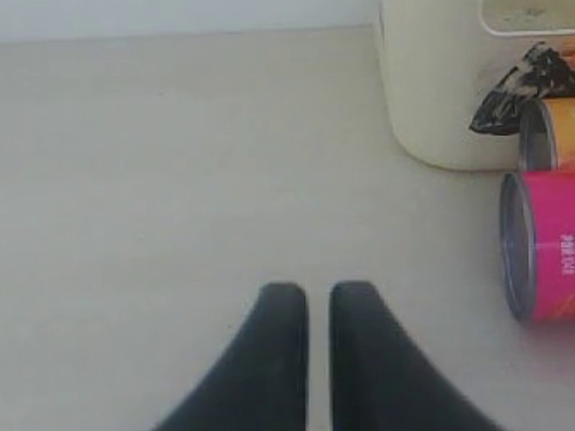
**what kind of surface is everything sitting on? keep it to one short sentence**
it's a plain, pale, flat surface that looks like a tabletop.

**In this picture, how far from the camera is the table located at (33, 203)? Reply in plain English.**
From the lens, the table located at (33, 203) is about 49.0 centimetres away.

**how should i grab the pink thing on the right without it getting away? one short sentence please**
grip it firmly around its curved sides, since it's round and could roll.

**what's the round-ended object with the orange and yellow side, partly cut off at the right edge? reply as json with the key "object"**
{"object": "can"}

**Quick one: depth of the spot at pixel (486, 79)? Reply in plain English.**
The spot at pixel (486, 79) sits 44.4 centimetres from the camera.

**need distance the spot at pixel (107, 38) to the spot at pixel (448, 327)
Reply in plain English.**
The estimated distance from the spot at pixel (448, 327) to the spot at pixel (107, 38) is 41.3 centimetres.

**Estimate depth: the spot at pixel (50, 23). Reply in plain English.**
In camera coordinates, the spot at pixel (50, 23) has a depth of 67.2 centimetres.

